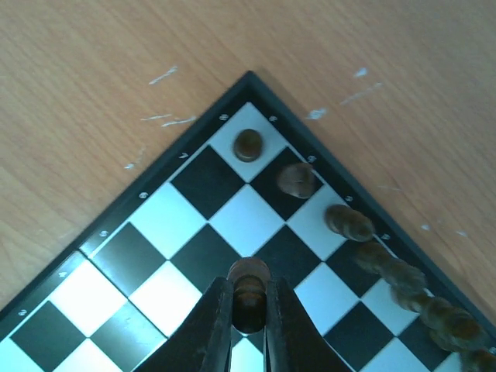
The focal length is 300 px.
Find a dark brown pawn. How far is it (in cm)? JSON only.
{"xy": [249, 142], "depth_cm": 14.2}
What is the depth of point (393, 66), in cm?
19.0
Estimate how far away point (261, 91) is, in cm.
17.2
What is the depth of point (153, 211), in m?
0.172
